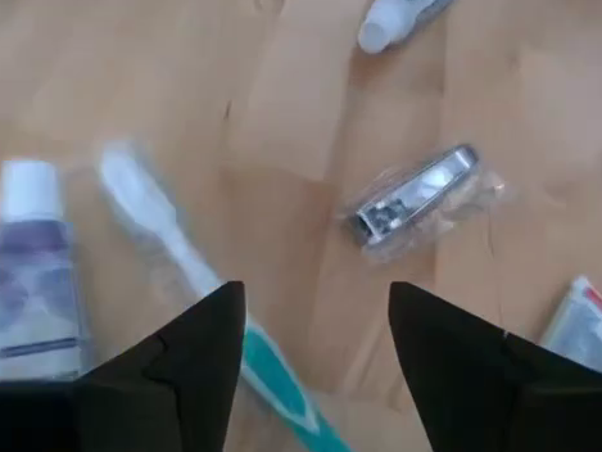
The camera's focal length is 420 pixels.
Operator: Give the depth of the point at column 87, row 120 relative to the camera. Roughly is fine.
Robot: The camera is 16 centimeters from the point at column 87, row 120.
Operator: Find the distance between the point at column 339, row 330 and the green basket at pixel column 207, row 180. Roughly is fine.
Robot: I don't see the green basket anywhere in the frame.
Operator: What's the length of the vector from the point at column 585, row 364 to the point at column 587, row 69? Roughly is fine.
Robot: 20 centimeters or so.
